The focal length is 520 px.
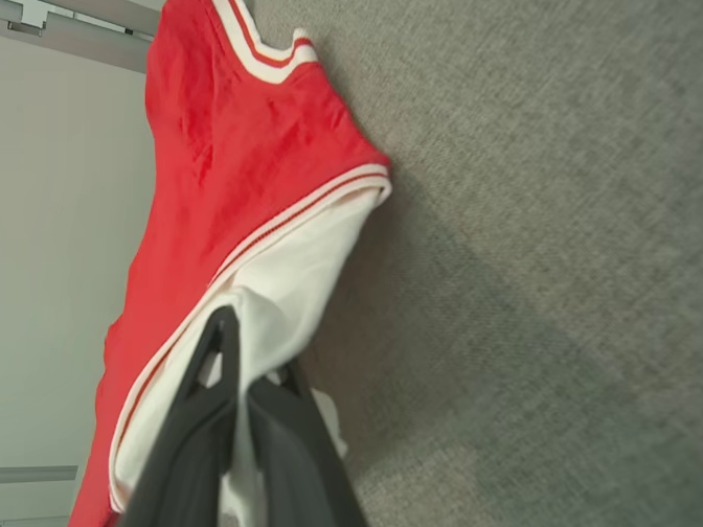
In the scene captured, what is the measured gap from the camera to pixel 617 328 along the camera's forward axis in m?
0.124

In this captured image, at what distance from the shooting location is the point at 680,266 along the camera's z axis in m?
0.117

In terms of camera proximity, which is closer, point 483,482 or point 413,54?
point 483,482

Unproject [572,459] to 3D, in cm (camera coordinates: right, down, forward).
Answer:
(4.8, 4.3, 12.8)

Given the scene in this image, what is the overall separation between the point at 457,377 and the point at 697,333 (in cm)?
5.6

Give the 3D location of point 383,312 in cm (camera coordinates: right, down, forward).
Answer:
(1.0, 1.6, 17.8)

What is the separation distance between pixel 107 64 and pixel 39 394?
1.826ft

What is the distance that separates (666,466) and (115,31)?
0.588 meters

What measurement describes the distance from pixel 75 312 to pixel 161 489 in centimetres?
75.5

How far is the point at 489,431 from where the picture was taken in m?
0.144

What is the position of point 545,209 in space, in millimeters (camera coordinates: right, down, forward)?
(45, -13, 139)

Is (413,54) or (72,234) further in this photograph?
(72,234)

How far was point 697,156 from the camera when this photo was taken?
4.59 inches

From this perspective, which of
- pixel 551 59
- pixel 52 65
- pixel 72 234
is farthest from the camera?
pixel 72 234

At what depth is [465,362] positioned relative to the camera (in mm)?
151

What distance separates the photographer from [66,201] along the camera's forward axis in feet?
1.980

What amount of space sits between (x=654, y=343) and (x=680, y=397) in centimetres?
1.1

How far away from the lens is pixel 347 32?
207mm

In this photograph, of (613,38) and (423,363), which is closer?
(613,38)

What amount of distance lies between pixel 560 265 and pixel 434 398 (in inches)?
1.99

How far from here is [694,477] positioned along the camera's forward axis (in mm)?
111

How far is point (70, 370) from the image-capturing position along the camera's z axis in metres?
0.766

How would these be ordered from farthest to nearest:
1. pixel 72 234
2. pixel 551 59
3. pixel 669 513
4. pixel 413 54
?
pixel 72 234 → pixel 413 54 → pixel 551 59 → pixel 669 513
